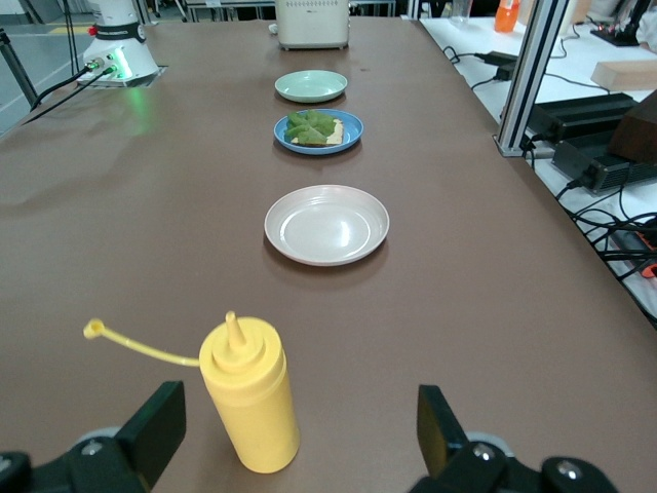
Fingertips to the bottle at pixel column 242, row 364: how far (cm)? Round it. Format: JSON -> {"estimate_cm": 12}
